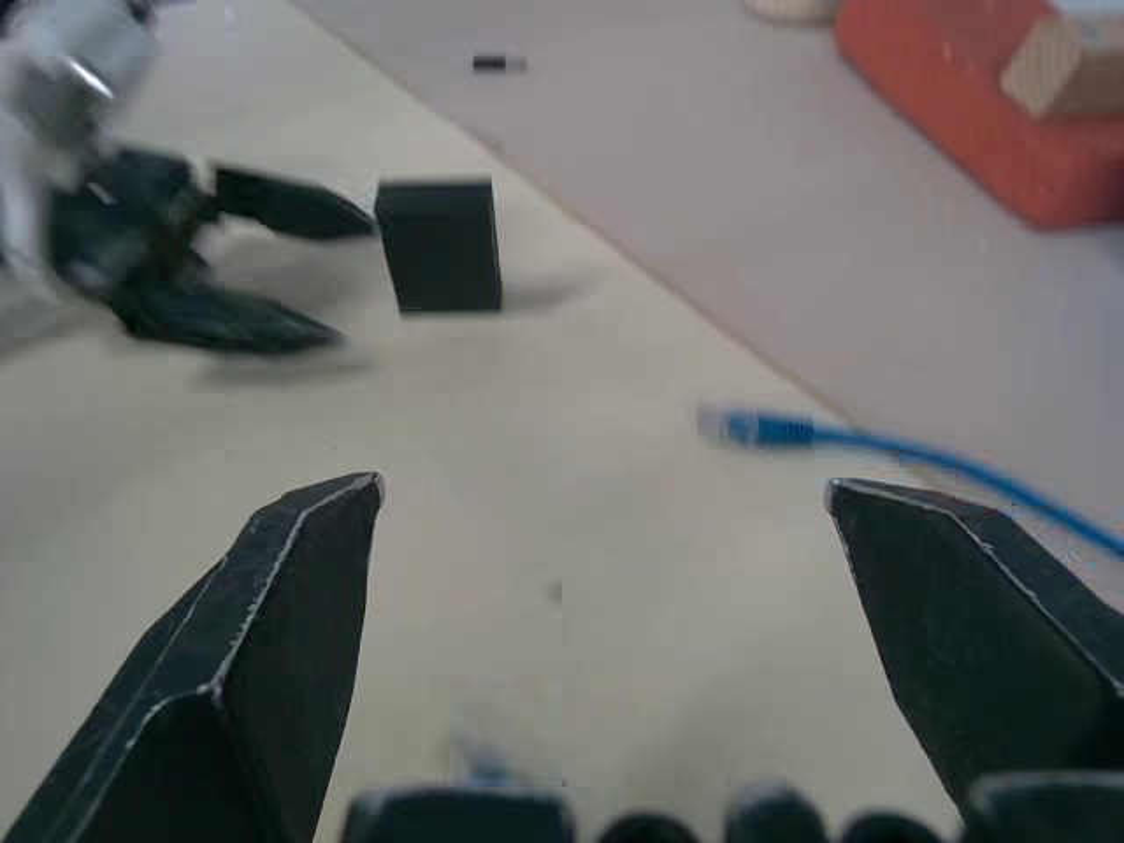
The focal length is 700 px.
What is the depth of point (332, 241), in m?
0.299
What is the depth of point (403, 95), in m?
0.425
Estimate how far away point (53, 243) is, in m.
0.240
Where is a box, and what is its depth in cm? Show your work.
Location: (439, 243)
Endpoints: (435, 181), (440, 311)
Size in pixels = sqrt((440 - 435)^2 + (311 - 181)^2) = 130 px
Actual size ≈ 5.2 cm
Depth = focal length * actual size / size in pixels = 700 * 5.2 / 130 = 28.0 cm
